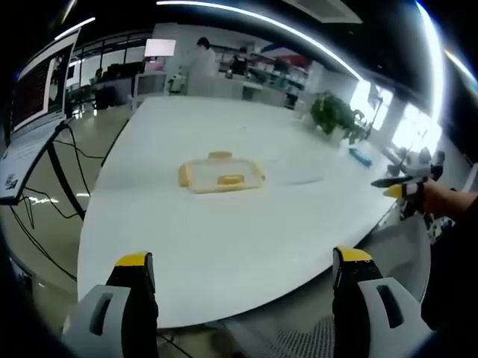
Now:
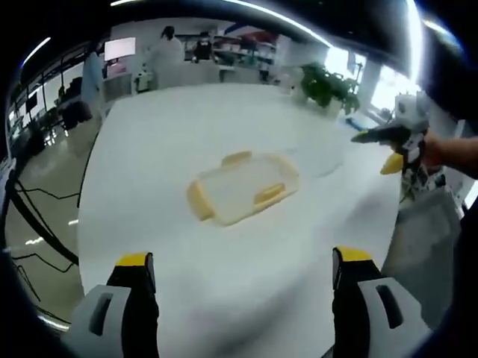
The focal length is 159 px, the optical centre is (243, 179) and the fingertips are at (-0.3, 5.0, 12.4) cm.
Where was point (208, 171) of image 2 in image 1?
[198, 160]
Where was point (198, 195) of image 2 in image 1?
[184, 172]
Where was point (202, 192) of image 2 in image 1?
[187, 170]
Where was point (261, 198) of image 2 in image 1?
[222, 181]
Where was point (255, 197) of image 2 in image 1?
[218, 179]
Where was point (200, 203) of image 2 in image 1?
[183, 176]
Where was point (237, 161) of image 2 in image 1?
[221, 158]
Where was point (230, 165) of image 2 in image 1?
[214, 159]
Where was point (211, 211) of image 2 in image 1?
[189, 183]
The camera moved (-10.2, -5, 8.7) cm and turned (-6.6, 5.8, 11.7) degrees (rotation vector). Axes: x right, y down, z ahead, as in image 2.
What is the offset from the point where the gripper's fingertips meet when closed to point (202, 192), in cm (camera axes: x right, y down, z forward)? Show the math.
In image 1: (187, 170)
Lens distortion: small
With the camera's turn undone = (187, 170) rotated by (6.6, -5.8, -11.7) degrees = (165, 165)
Disparity in x = 165 - 202 = -37 px
Pixels from centre = 165 - 243 = -78 px
Depth = (focal length * move right - pixels from centre * move ahead) / disparity = (159 * (-10.2) - (-78) * 8.7) / (-37) = (-1621.8 - (-678.6)) / (-37) = -943.2 / (-37) = 25.5 cm
Right of the camera ≈ -6.7 cm
Down from the camera ≈ 2.1 cm
From the fingertips = (right, down, depth) - fingertips = (-6.7, 2.1, 25.5) - (-0.3, 5.0, 12.4) = (-6.4, -2.9, 13.1) cm
Is that point where the fingertips would close? no
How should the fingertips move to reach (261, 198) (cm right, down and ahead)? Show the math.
In image 1: (222, 181)
Lens distortion: small
With the camera's turn undone = (222, 181) rotated by (6.6, -5.8, -11.7) degrees = (204, 169)
Disparity in x = 204 - 261 = -57 px
Pixels from centre = 204 - 243 = -39 px
Depth = (focal length * move right - pixels from centre * move ahead) / disparity = (159 * (-10.2) - (-39) * 8.7) / (-57) = (-1621.8 - (-339.3)) / (-57) = -1282.5 / (-57) = 22.5 cm
Right of the camera = (x - centre x) * depth / focal length = (261 - 243) * 22.5 / 159 = 2.5 cm
Down from the camera = (y - centre y) * depth / focal length = (198 - 179) * 22.5 / 159 = 2.7 cm
From the fingertips = (right, down, depth) - fingertips = (2.5, 2.7, 22.5) - (-0.3, 5.0, 12.4) = (2.8, -2.3, 10.1) cm
Is that point where the fingertips would close? no
